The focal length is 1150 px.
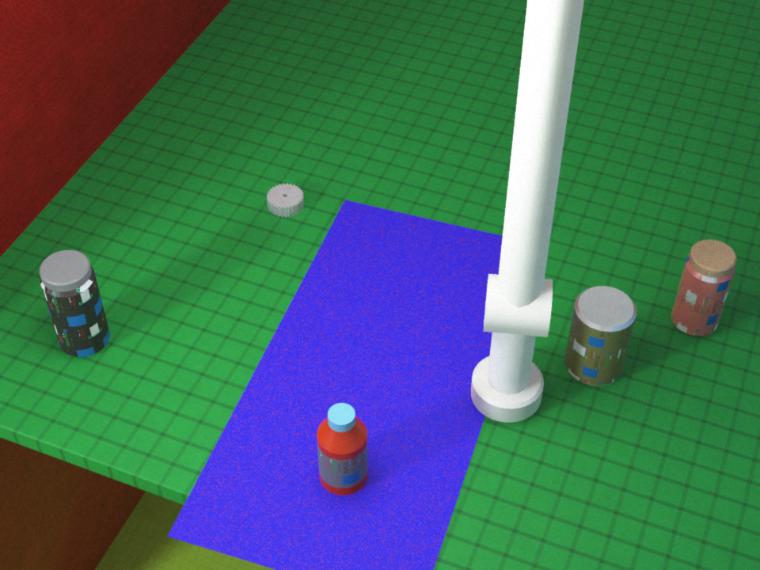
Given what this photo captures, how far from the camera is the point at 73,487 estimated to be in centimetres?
198.0

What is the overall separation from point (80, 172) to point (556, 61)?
88.8 cm

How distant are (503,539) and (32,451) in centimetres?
87.0

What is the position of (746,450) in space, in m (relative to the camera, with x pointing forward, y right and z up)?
(1.366, 0.434, -0.196)

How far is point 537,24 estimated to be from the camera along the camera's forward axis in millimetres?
1043

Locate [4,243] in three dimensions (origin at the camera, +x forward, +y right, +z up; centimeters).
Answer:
(158.6, -51.7, 5.7)

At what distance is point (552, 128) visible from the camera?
111.1 cm

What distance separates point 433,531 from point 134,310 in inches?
19.99

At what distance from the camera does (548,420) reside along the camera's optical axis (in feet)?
4.579

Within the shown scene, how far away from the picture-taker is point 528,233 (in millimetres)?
1197

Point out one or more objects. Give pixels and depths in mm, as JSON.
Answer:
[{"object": "jar", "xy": [704, 287], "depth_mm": 1420}, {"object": "can", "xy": [599, 335], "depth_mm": 1361}]

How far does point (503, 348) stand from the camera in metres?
1.323

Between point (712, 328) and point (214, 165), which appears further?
point (214, 165)

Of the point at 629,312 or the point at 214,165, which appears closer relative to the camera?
the point at 629,312

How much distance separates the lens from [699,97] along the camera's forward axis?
1.836 metres

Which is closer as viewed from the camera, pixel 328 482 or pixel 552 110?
pixel 552 110

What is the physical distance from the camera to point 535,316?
4.160 feet

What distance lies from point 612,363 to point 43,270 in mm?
694
